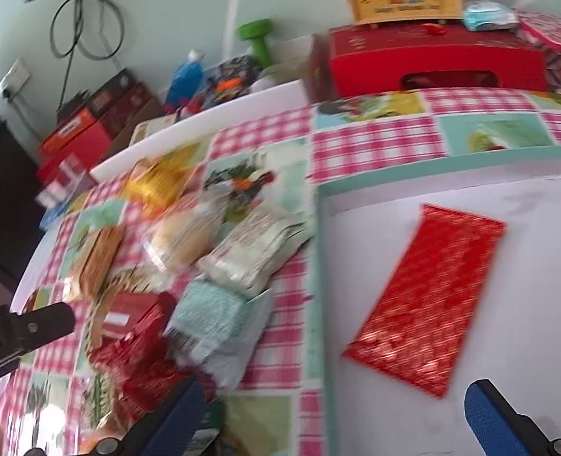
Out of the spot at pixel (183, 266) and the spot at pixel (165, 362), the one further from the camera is the spot at pixel (183, 266).
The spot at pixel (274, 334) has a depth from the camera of 19.3 cm.
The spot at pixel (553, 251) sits 14.8 cm from the camera.
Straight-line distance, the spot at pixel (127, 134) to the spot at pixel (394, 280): 63.5 cm.
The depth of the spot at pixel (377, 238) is 21.0 cm.
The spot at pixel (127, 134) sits 60.1 cm from the camera.
